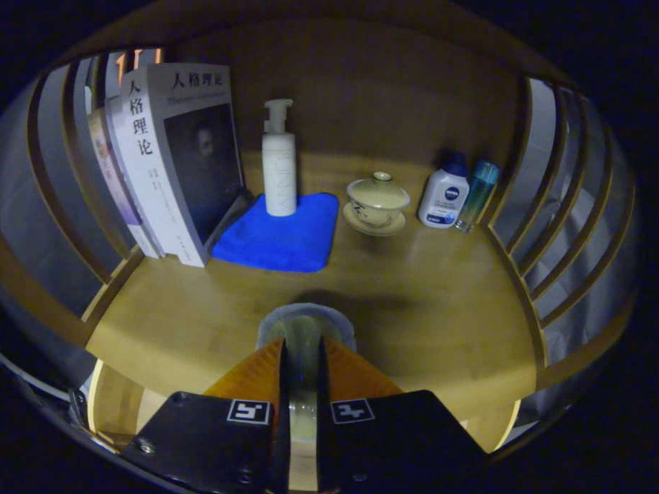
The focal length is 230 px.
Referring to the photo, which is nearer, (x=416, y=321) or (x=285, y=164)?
(x=416, y=321)

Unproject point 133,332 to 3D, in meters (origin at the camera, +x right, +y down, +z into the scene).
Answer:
(-0.203, 0.105, 0.158)

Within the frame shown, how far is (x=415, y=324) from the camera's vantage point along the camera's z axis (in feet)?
0.676

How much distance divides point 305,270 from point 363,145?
20.5 centimetres

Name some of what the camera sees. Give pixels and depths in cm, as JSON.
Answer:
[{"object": "table", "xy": [450, 323], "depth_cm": 20.5}, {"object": "blue cloth", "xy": [280, 238], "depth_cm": 26.5}]

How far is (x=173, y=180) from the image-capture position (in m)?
0.166

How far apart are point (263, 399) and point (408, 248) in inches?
10.64

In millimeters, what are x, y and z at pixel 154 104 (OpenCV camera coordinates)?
(-133, -132, 103)

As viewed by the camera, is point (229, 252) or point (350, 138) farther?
point (350, 138)

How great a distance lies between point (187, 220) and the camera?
0.661 feet

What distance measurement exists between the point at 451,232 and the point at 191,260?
37.5 cm

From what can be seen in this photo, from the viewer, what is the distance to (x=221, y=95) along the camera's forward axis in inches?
7.73

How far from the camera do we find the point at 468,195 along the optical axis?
0.299 meters

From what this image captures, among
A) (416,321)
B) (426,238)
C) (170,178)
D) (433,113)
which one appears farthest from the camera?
(426,238)

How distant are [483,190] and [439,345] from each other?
0.830 ft

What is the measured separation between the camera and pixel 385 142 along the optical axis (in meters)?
0.278

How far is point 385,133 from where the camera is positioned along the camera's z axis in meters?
0.268

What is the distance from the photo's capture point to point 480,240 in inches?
12.66
